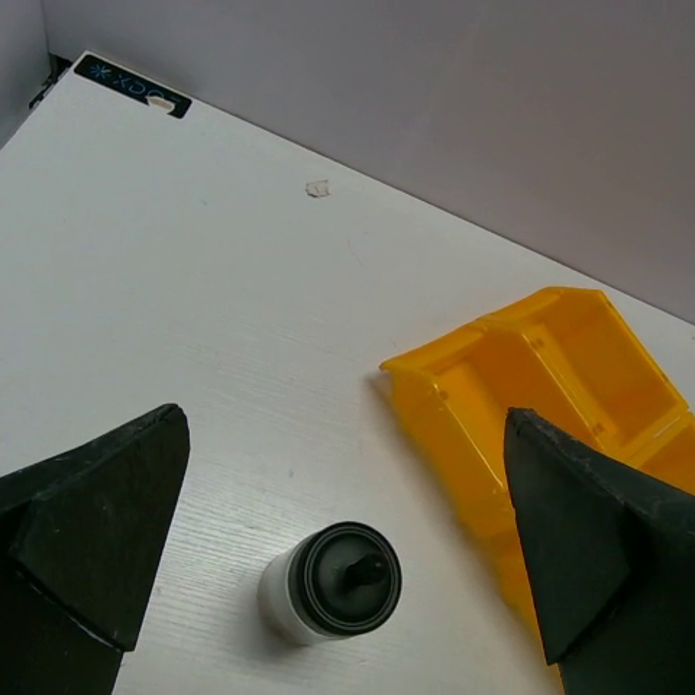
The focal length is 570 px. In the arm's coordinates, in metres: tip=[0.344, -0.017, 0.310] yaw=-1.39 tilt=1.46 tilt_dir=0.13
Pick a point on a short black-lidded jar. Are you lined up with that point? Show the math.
Short black-lidded jar: at (332, 582)
Spot straight below the gripper: (189, 594)
Gap right in the picture ~ 0.064 m
Gap up in the picture ~ -0.006 m, ignoring height (the point only appears above the landing spot because of the viewpoint)
Picture right, in the arm's axes = (cos(yaw), sin(yaw)) = (cos(-1.39), sin(-1.39)) = (0.180, -0.984)
Picture up, in the arm's axes = (-sin(yaw), cos(yaw)) = (0.984, 0.180)
Move = gap right * picture right + gap up * picture up = 0.064 * (0.180, -0.984) + (-0.006) * (0.984, 0.180) = (0.006, -0.064) m
New position = tip + move = (0.344, -0.017) + (0.006, -0.064) = (0.350, -0.081) m
Distance to move = sqrt(0.006**2 + (-0.064)**2) = 0.064 m
Lined up (within 0.02 m)? 0.064 >= 0.02, so no
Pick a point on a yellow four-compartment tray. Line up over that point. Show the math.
Yellow four-compartment tray: at (451, 420)
Spot straight below the gripper: (189, 594)
Gap right in the picture ~ 0.168 m
Gap up in the picture ~ 0.126 m
Picture right, in the arm's axes = (cos(yaw), sin(yaw)) = (cos(-1.39), sin(-1.39)) = (0.180, -0.984)
Picture up, in the arm's axes = (-sin(yaw), cos(yaw)) = (0.984, 0.180)
Move = gap right * picture right + gap up * picture up = 0.168 * (0.180, -0.984) + 0.126 * (0.984, 0.180) = (0.154, -0.143) m
New position = tip + move = (0.344, -0.017) + (0.154, -0.143) = (0.498, -0.160) m
Distance to move = sqrt(0.154**2 + (-0.143)**2) = 0.210 m
Lined up before the move (within 0.02 m)? 0.210 >= 0.02, so no
